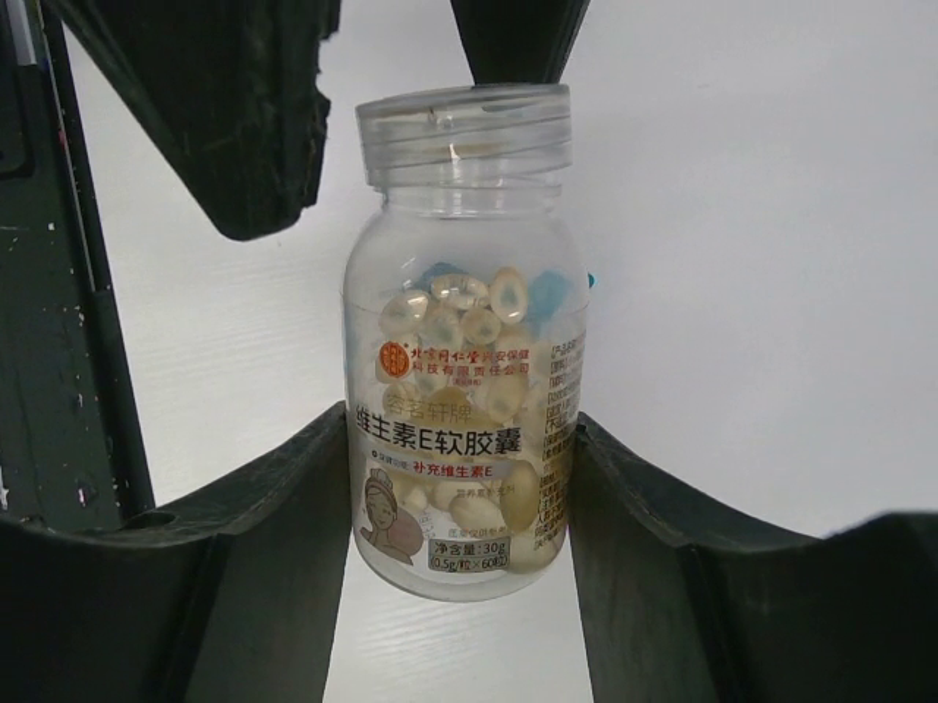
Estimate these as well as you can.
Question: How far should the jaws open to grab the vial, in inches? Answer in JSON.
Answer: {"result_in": 1.8}

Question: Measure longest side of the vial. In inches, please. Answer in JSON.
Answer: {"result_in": 3.7}

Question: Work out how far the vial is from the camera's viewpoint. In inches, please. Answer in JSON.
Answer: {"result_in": 4.0}

